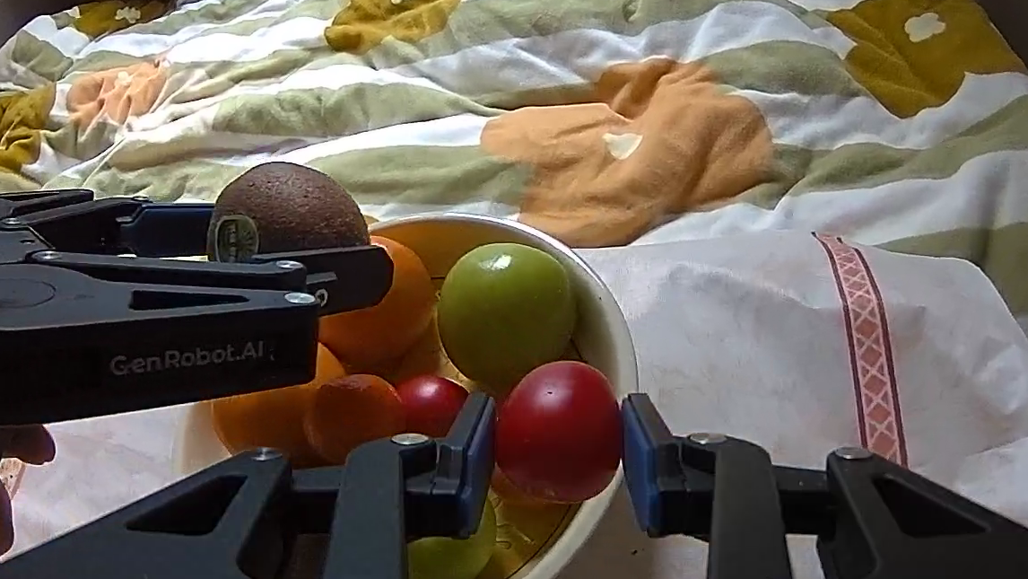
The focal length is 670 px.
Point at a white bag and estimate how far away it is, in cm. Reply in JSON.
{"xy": [805, 345], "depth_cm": 25.8}
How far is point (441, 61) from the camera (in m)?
0.787
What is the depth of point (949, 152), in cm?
50.7
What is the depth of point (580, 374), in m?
0.139
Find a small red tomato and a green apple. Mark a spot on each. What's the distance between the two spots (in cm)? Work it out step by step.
Small red tomato: pixel (561, 426), depth ≈ 13.0 cm
Green apple: pixel (506, 301), depth ≈ 24.7 cm
Offset in the image plane ≈ 2.5 cm
Depth offset = 24.7 − 13.0 = 11.7 cm
Distance = √(offset in the image plane² + depth offset²) = √(2.5² + 11.7²) = 12.0 cm
